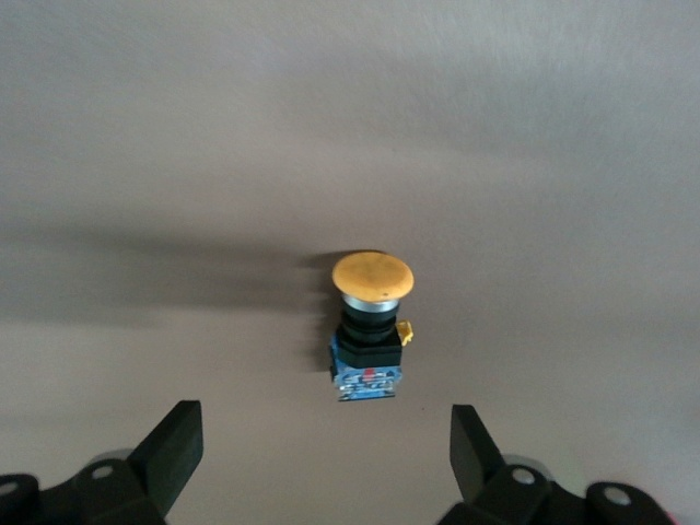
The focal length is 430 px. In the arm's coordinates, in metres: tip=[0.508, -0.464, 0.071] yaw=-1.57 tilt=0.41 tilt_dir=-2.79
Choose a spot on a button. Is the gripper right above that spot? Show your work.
Button: pixel (369, 328)
Where the gripper would land: (312, 315)
Error right in the picture ≈ 0.026 m
Error up in the picture ≈ 0.008 m (as if seen from straight overhead; perspective puts the point's pixel below the landing spot)
Picture right, in the arm's axes = (cos(yaw), sin(yaw)) = (cos(-1.57), sin(-1.57)) = (0.001, -1.000)
Picture up, in the arm's axes = (-sin(yaw), cos(yaw)) = (1.000, 0.001)
Move = error right × picture right + error up × picture up = 0.026 × (0.001, -1.000) + 0.008 × (1.000, 0.001) = (0.008, -0.026) m
Target = tip + move = (0.508, -0.464) + (0.008, -0.026) = (0.516, -0.490) m
Distance to move = √(0.008² + (-0.026)²) = 0.027 m
Lined up (within 0.02 m)? 0.027 ≥ 0.02, so no
